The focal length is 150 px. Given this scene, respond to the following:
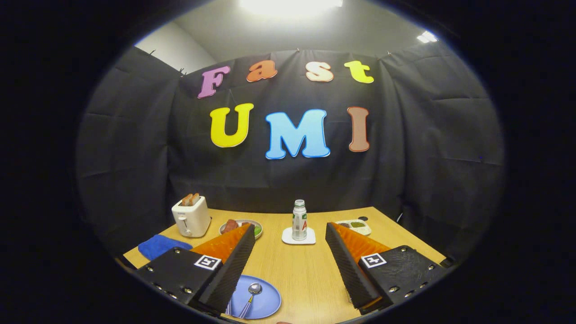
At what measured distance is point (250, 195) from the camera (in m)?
0.83

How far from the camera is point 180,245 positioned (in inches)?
14.06

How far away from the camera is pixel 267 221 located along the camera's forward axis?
2.396 ft

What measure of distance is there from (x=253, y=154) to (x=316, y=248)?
2.041ft

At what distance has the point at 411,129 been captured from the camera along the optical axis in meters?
0.63

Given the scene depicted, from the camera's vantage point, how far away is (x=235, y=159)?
81.0 centimetres

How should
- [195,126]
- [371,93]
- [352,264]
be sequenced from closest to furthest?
[352,264]
[371,93]
[195,126]

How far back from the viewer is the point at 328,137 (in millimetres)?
762

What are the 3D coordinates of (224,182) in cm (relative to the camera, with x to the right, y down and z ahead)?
(-40.8, 10.5, 83.5)

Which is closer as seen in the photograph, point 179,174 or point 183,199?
point 183,199

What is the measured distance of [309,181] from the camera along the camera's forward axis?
80.0cm

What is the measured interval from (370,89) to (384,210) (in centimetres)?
88.9

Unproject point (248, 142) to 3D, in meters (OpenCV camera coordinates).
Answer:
(-0.241, -0.162, 0.793)

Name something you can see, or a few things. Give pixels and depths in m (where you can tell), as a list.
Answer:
- small bottle (299, 219): 0.527 m
- blue plate (263, 300)
- white tray (356, 226): 0.587 m
- blue cloth (159, 245)
- white toaster (191, 217): 0.474 m
- wooden table (299, 270): 0.356 m

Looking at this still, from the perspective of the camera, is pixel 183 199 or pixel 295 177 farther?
pixel 295 177

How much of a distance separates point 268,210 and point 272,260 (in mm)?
440

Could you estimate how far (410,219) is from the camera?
0.64 m

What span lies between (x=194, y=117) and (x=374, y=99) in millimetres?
1182
